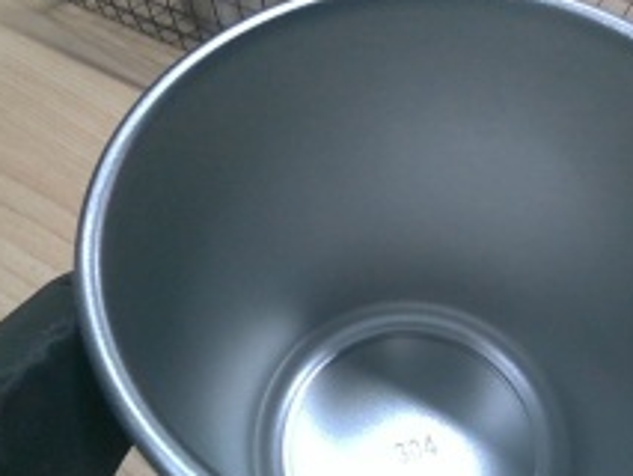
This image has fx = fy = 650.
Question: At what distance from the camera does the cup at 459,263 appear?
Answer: about 4.9 inches

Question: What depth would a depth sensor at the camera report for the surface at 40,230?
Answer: about 9.7 inches

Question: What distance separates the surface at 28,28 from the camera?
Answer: about 13.1 inches

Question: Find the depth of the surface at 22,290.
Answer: about 9.1 inches

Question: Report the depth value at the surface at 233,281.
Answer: about 4.1 inches

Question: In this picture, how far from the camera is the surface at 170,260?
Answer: about 3.5 inches

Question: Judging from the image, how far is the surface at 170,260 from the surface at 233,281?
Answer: about 0.6 inches

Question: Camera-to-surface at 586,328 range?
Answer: about 4.2 inches

